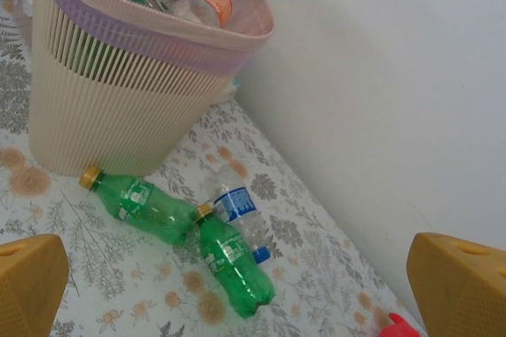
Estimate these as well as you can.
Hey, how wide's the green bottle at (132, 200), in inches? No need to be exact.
Best guess: 2 inches.
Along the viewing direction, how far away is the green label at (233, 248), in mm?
It's roughly 464 millimetres from the lens.
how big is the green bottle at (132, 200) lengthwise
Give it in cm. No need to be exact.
close to 16 centimetres
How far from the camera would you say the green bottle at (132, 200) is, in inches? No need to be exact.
The depth is 17 inches.
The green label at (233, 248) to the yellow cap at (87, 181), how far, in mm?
That's roughly 212 millimetres.
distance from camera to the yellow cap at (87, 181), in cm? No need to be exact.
Approximately 45 centimetres.
